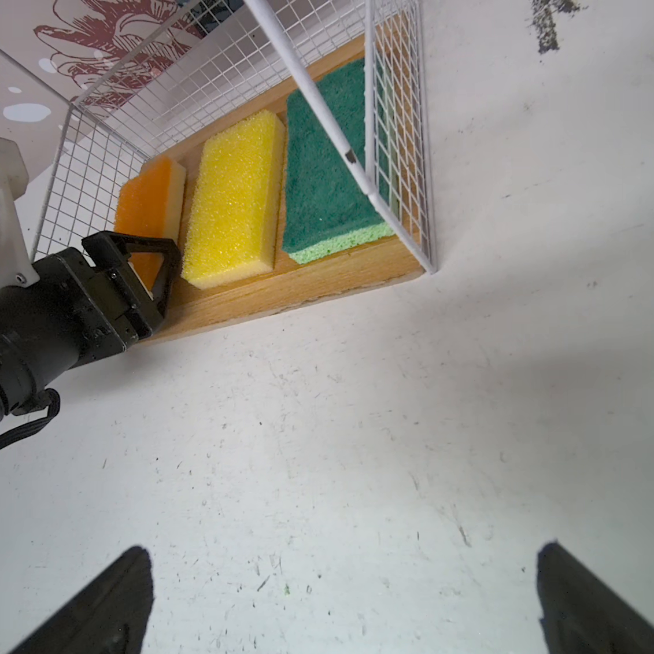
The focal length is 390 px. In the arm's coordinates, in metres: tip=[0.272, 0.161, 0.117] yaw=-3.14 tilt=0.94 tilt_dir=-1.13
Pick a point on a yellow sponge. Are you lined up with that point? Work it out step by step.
Yellow sponge: pixel (236, 203)
Spot straight below the gripper: (454, 529)
Offset right in the picture: about -0.122 m
Offset up in the picture: about 0.193 m
Picture right, in the arm's axes = (cos(yaw), sin(yaw)) = (cos(-3.14), sin(-3.14)) = (-1.000, -0.002)
Picture up, in the arm's axes = (-sin(yaw), cos(yaw)) = (0.002, -1.000)
Move = offset right * picture right + offset up * picture up = -0.122 * (-1.000, -0.002) + 0.193 * (0.002, -1.000) = (0.122, -0.193) m
New position = tip + move = (0.272, 0.161) + (0.122, -0.193) = (0.394, -0.032) m
Distance to move = sqrt(0.122^2 + (-0.193)^2) = 0.228 m
Lined up (within 0.02 m)? 0.228 >= 0.02, so no
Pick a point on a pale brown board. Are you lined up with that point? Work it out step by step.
Pale brown board: pixel (378, 263)
Spot straight below the gripper: (454, 529)
Offset right in the picture: about -0.026 m
Offset up in the picture: about 0.131 m
Picture right, in the arm's axes = (cos(yaw), sin(yaw)) = (cos(-3.14), sin(-3.14)) = (-1.000, -0.002)
Picture up, in the arm's axes = (-sin(yaw), cos(yaw)) = (0.002, -1.000)
Move = offset right * picture right + offset up * picture up = -0.026 * (-1.000, -0.002) + 0.131 * (0.002, -1.000) = (0.026, -0.131) m
New position = tip + move = (0.272, 0.161) + (0.026, -0.131) = (0.298, 0.030) m
Distance to move = sqrt(0.026^2 + (-0.131)^2) = 0.134 m
Lined up (within 0.02 m)? 0.134 >= 0.02, so no
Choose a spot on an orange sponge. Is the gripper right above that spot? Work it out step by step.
Orange sponge: pixel (151, 196)
Spot straight below the gripper: (454, 529)
Offset right in the picture: about -0.225 m
Offset up in the picture: about 0.240 m
Picture right, in the arm's axes = (cos(yaw), sin(yaw)) = (cos(-3.14), sin(-3.14)) = (-1.000, -0.002)
Picture up, in the arm's axes = (-sin(yaw), cos(yaw)) = (0.002, -1.000)
Move = offset right * picture right + offset up * picture up = -0.225 * (-1.000, -0.002) + 0.240 * (0.002, -1.000) = (0.225, -0.240) m
New position = tip + move = (0.272, 0.161) + (0.225, -0.240) = (0.497, -0.079) m
Distance to move = sqrt(0.225^2 + (-0.240)^2) = 0.329 m
Lined up (within 0.02 m)? 0.329 >= 0.02, so no
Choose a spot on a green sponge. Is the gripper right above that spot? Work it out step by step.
Green sponge: pixel (332, 222)
Spot straight below the gripper: (454, 529)
Offset right in the picture: about -0.044 m
Offset up in the picture: about 0.150 m
Picture right, in the arm's axes = (cos(yaw), sin(yaw)) = (cos(-3.14), sin(-3.14)) = (-1.000, -0.002)
Picture up, in the arm's axes = (-sin(yaw), cos(yaw)) = (0.002, -1.000)
Move = offset right * picture right + offset up * picture up = -0.044 * (-1.000, -0.002) + 0.150 * (0.002, -1.000) = (0.044, -0.150) m
New position = tip + move = (0.272, 0.161) + (0.044, -0.150) = (0.316, 0.011) m
Distance to move = sqrt(0.044^2 + (-0.150)^2) = 0.156 m
Lined up (within 0.02 m)? 0.156 >= 0.02, so no
